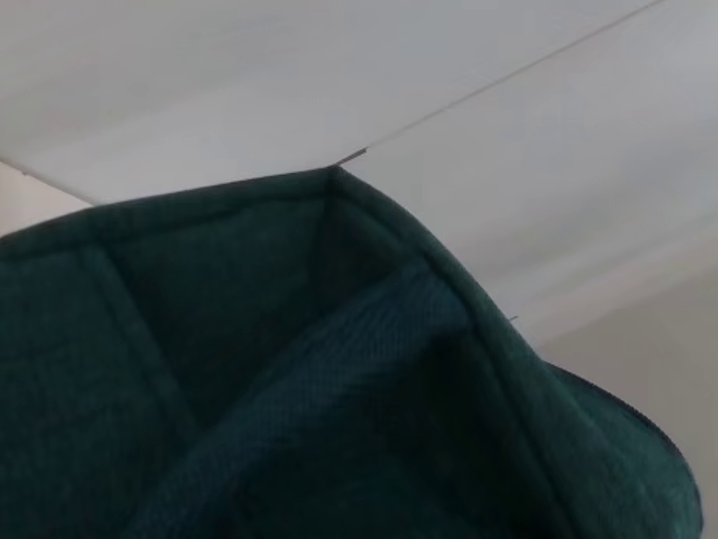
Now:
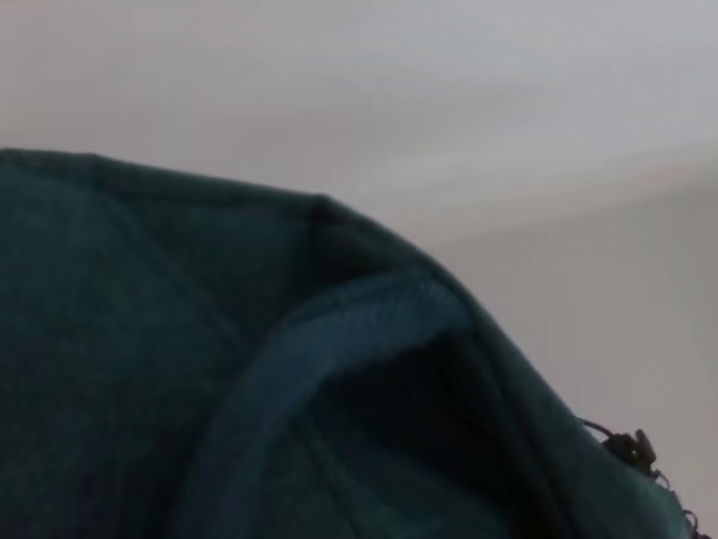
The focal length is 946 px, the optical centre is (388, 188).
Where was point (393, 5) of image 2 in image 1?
[645, 74]
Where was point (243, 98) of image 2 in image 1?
[523, 191]
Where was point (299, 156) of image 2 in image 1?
[591, 218]
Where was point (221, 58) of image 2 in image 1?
[495, 167]
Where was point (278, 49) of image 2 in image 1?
[544, 144]
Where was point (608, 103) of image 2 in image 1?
out of view
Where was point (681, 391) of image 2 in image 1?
out of view
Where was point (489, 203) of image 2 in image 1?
out of view
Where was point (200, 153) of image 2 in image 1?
[496, 243]
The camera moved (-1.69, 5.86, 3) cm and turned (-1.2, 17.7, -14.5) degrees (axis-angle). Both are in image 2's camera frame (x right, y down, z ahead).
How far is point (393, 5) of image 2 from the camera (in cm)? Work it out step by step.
Same point in image 1: (645, 74)
Lens distortion: small
Corrected for the turn = (645, 74) rotated by (1.2, -17.7, 14.5) degrees = (372, 88)
Parallax in y = 88 - 5 = 83 px
Pixels from centre = 88 - 188 = -100 px
Depth = (focal length · move down - pixels from centre · move ahead) / parallax = (946 · 5.86 - (-100) · 3) / 83 = (5543.56 - (-300)) / 83 = 5843.56 / 83 = 70.4 cm
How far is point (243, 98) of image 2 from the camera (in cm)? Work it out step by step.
Same point in image 1: (523, 191)
Lens distortion: small
Corrected for the turn = (523, 191) rotated by (1.2, -17.7, 14.5) degrees = (229, 168)
Parallax in y = 168 - 98 = 70 px
Pixels from centre = 168 - 188 = -20 px
Depth = (focal length · move down - pixels from centre · move ahead) / parallax = (946 · 5.86 - (-20) · 3) / 70 = (5543.56 - (-60)) / 70 = 5603.56 / 70 = 80.1 cm
